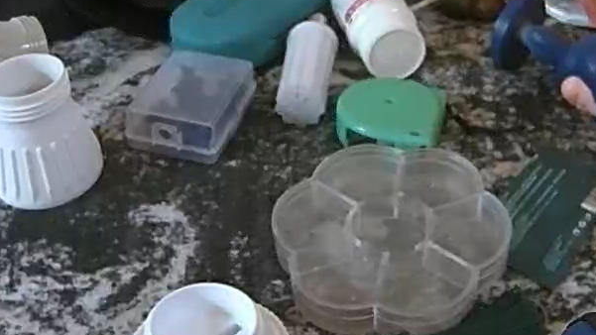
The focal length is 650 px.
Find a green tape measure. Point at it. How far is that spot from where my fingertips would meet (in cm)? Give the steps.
Where the fingertips would meet: at (238, 260), depth ≈ 13.1 cm
Green tape measure: at (390, 115), depth ≈ 33.5 cm
Ahead = object depth − fingertip depth = 33.5 − 13.1 = 20.4 cm
Right of the fingertips ≈ 8.0 cm
Down from the fingertips ≈ -2.2 cm
Total distance = √(ahead² + right² + down²) = √(20.4² + 8.0² + (-2.2)²) = 22.0 cm
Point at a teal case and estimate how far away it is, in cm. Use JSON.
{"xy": [264, 1], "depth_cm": 41.5}
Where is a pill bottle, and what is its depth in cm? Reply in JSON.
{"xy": [378, 21], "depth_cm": 38.3}
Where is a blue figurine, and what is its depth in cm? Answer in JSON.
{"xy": [581, 65], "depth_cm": 32.3}
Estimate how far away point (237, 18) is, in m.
0.403
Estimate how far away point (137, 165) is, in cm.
35.1
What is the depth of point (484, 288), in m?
0.253
